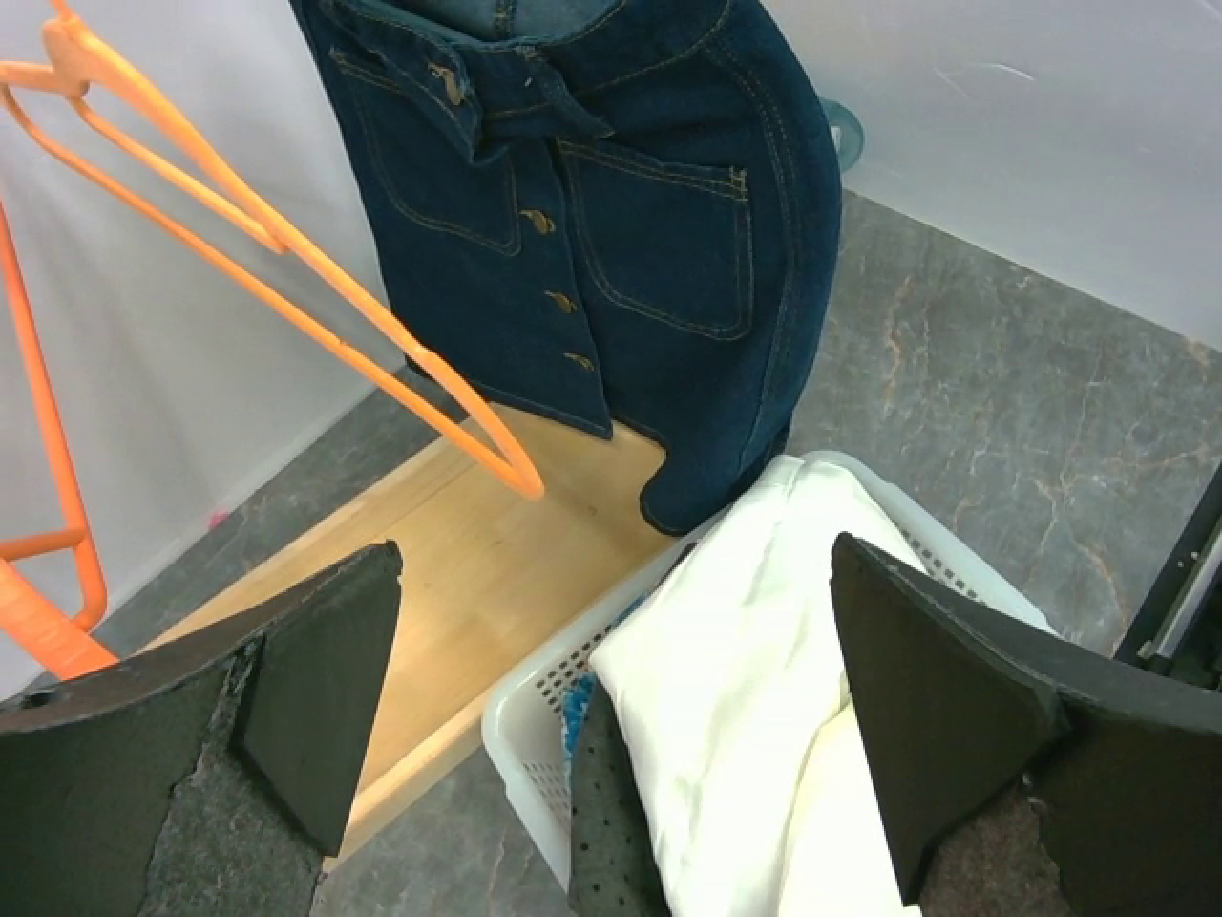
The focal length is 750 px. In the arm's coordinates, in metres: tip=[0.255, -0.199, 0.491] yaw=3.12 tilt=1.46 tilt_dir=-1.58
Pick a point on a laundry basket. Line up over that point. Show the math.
Laundry basket: pixel (524, 744)
Spot straight below the gripper: (689, 810)
Error right in the picture ≈ -0.115 m
Error up in the picture ≈ 0.054 m
Picture right, in the arm's axes = (cos(yaw), sin(yaw)) = (cos(3.12), sin(3.12)) = (-1.000, 0.022)
Picture up, in the arm's axes = (-sin(yaw), cos(yaw)) = (-0.022, -1.000)
Move = error right × picture right + error up × picture up = -0.115 × (-1.000, 0.022) + 0.054 × (-0.022, -1.000) = (0.114, -0.057) m
Target = tip + move = (0.255, -0.199) + (0.114, -0.057) = (0.369, -0.256) m
Distance to move = √(0.114² + (-0.057)²) = 0.127 m
Lined up to begin with (within 0.02 m)? 0.127 ≥ 0.02, so no
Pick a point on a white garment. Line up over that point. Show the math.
White garment: pixel (722, 677)
Spot straight below the gripper: (689, 810)
Error right in the picture ≈ 0.023 m
Error up in the picture ≈ 0.071 m
Picture right, in the arm's axes = (cos(yaw), sin(yaw)) = (cos(3.12), sin(3.12)) = (-1.000, 0.022)
Picture up, in the arm's axes = (-sin(yaw), cos(yaw)) = (-0.022, -1.000)
Move = error right × picture right + error up × picture up = 0.023 × (-1.000, 0.022) + 0.071 × (-0.022, -1.000) = (-0.025, -0.070) m
Target = tip + move = (0.255, -0.199) + (-0.025, -0.070) = (0.230, -0.269) m
Distance to move = √((-0.025)² + (-0.070)²) = 0.074 m
Lined up to begin with (within 0.02 m)? 0.074 ≥ 0.02, so no
